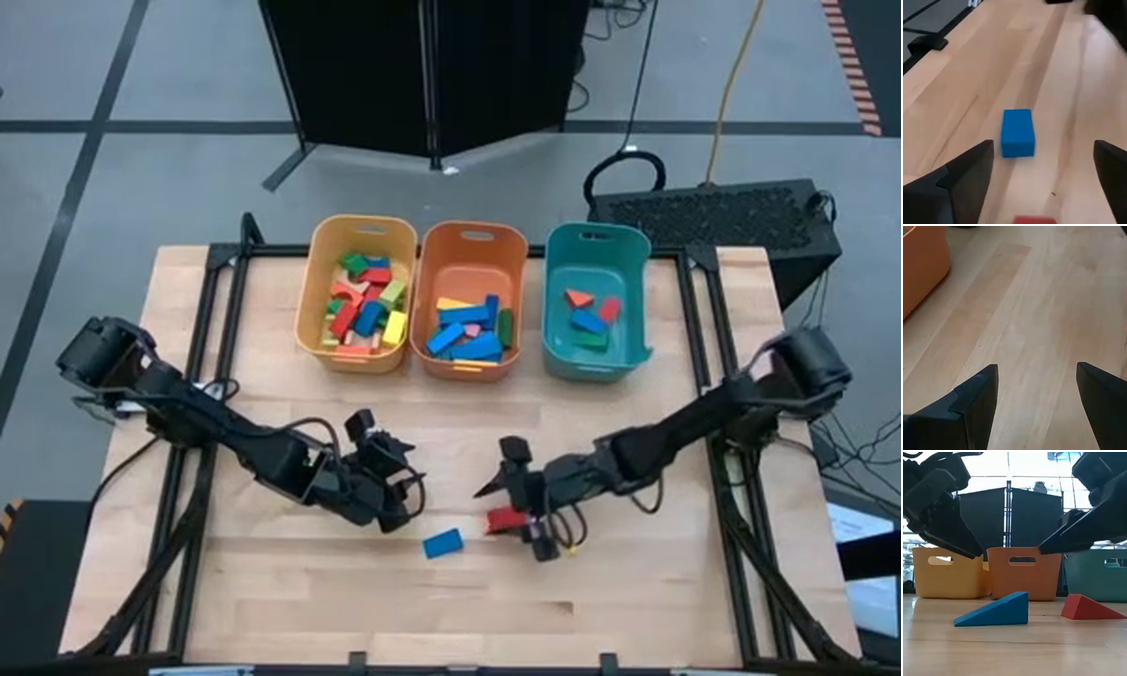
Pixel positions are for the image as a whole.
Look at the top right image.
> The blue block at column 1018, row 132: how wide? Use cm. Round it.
3 cm
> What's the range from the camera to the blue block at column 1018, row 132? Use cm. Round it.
18 cm
